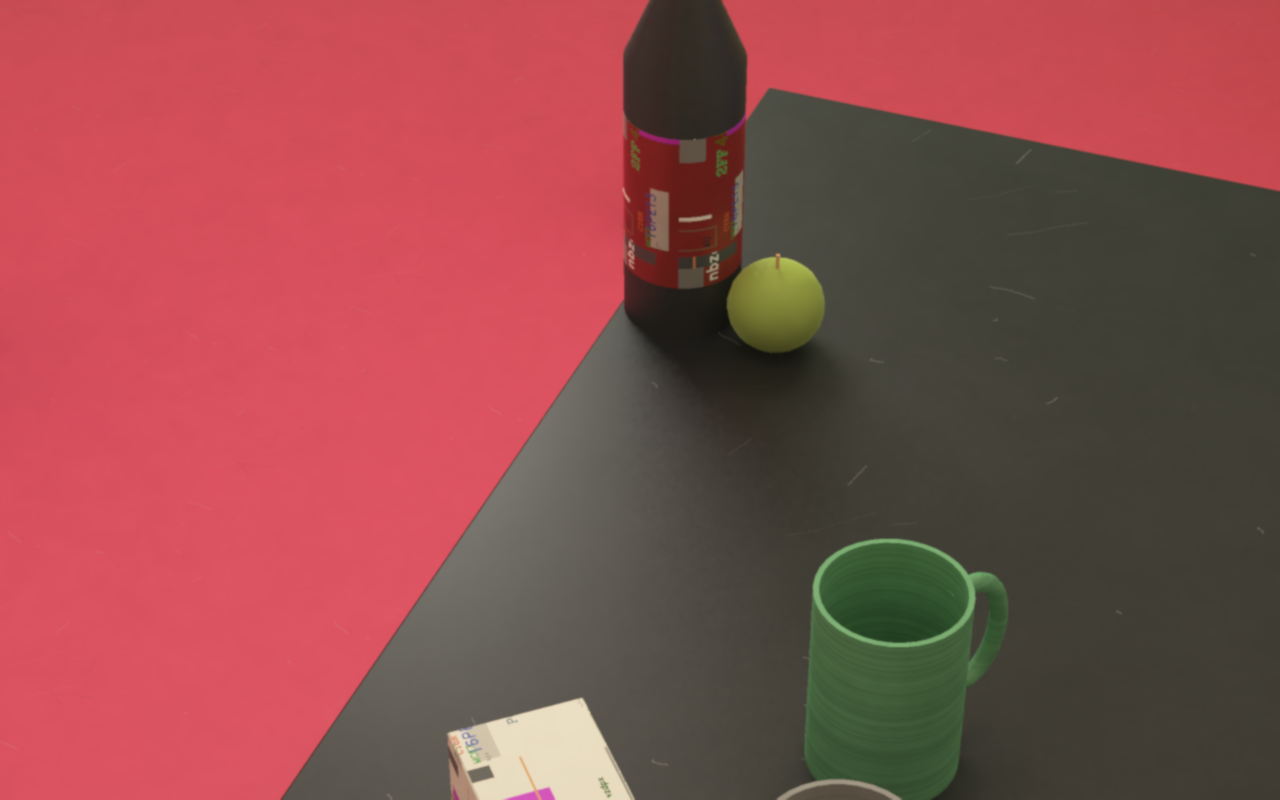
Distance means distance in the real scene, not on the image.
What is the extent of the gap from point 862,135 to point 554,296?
1.27 meters

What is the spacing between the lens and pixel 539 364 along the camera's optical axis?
304.1cm

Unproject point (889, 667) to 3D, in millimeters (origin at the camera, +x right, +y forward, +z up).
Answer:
(124, 1322, -132)

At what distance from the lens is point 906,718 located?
1344mm

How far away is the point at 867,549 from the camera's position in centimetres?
137.6

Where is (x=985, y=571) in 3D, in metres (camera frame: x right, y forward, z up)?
(0.198, 1.530, -0.098)

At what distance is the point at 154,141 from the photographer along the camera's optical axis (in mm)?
3416

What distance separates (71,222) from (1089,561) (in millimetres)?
2002

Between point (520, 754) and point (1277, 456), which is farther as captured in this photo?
point (1277, 456)

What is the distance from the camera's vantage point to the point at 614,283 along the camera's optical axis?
3167 millimetres

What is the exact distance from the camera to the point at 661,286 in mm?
1685

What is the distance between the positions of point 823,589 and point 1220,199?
0.61 m

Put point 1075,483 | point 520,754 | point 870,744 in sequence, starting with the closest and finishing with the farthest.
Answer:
point 520,754
point 870,744
point 1075,483

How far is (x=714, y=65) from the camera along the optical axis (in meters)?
1.59

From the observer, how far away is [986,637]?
1414mm

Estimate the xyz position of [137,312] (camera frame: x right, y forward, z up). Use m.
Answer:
(-0.587, 3.121, 0.102)

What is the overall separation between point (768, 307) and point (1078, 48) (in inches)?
80.74

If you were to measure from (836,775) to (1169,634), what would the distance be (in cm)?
23.0

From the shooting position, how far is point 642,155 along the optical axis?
1634 millimetres

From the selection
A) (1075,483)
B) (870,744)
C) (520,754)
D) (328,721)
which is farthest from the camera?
(328,721)

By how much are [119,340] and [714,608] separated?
170.8cm

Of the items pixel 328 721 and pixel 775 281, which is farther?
pixel 328 721

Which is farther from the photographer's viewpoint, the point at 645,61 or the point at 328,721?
the point at 328,721
